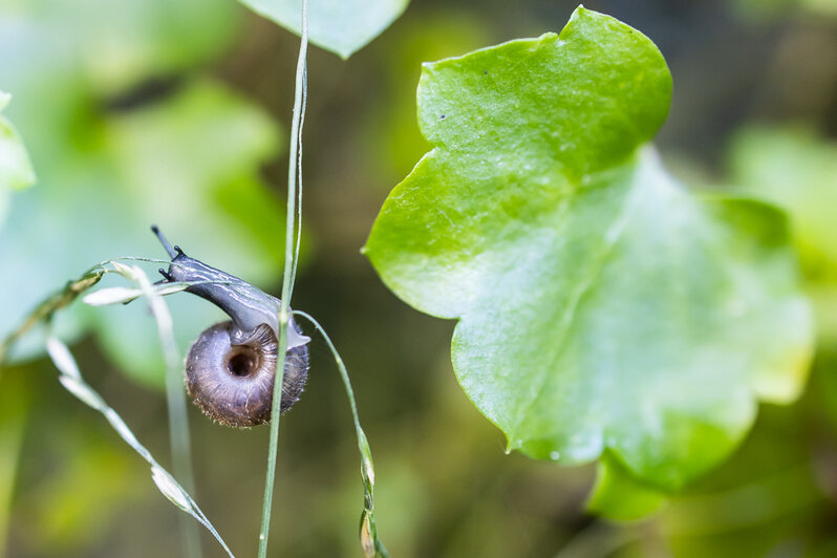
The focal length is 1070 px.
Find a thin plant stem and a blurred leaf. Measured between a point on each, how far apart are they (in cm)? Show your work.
Thin plant stem: at (365, 451), depth ≈ 6.1 cm
Blurred leaf: at (587, 260), depth ≈ 7.7 cm
Difference in the image plane ≈ 1.9 cm
Depth difference = 7.7 - 6.1 = 1.6 cm
Straight-line distance = √(difference in the image plane² + depth difference²) = √(1.9² + 1.6²) = 2.5 cm
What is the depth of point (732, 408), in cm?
8.2
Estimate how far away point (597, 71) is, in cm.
6.9
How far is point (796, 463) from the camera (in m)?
0.107
